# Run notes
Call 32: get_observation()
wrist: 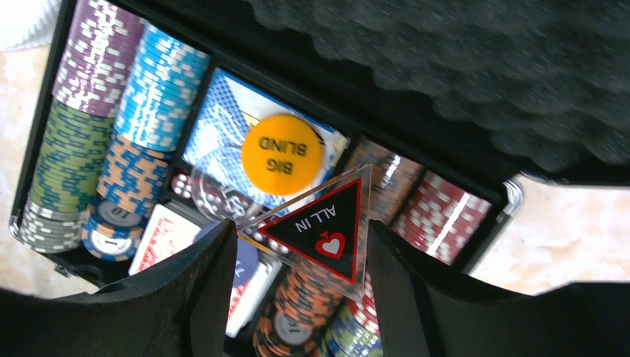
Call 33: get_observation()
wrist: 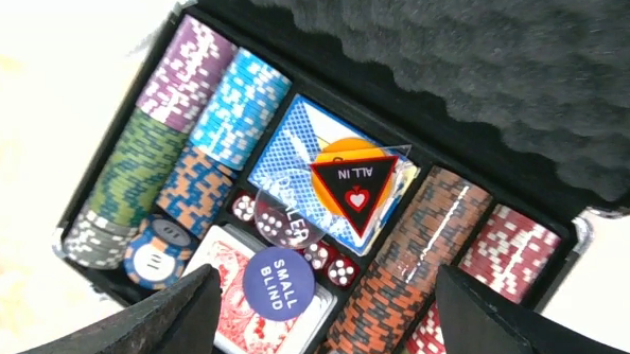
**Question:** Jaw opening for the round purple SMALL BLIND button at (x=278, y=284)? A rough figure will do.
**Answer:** ~48 millimeters

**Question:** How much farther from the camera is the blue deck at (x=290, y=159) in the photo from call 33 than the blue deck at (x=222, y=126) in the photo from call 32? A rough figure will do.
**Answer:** 91 millimeters

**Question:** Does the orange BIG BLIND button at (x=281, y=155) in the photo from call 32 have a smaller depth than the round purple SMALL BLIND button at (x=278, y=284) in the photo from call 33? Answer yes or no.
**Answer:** yes

